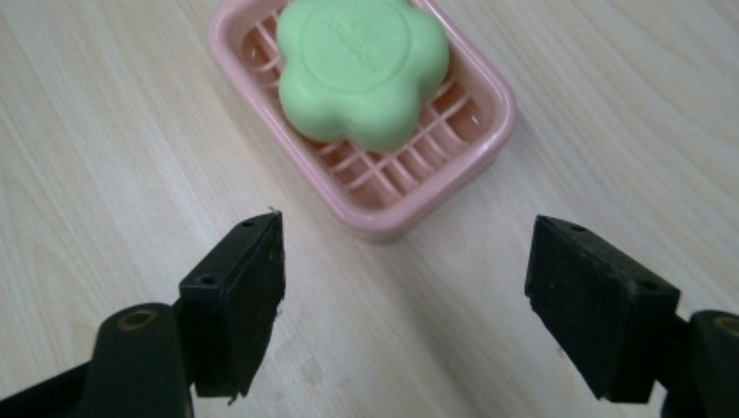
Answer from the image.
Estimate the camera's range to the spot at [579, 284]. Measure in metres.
0.078 m.
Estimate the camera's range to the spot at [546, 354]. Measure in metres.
0.160 m.
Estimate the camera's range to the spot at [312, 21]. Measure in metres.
0.134 m.
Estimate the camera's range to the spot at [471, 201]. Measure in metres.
0.172 m.
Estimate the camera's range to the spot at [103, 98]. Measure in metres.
0.191 m.
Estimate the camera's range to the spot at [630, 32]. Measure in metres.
0.178 m.
